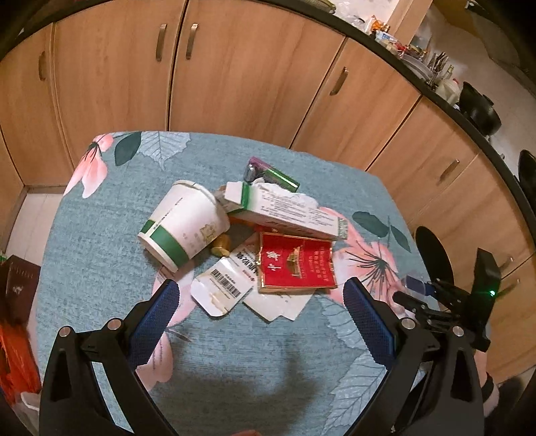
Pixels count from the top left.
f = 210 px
Would a left-to-right scan of this photo reach the tipped white-and-green paper cup at column 183, row 225 before the green wrapper at column 271, row 174?
A) yes
B) no
A
If the tipped white-and-green paper cup at column 183, row 225 were exchanged with the flattened red packet at column 295, row 265, would the tipped white-and-green paper cup at column 183, row 225 have to travel rightward in the camera's view?
A) no
B) yes
B
Sweeping upward from the bottom border of the picture, would the green wrapper at column 271, row 174 be reached after the flattened red packet at column 295, row 265?
A) yes
B) no
A
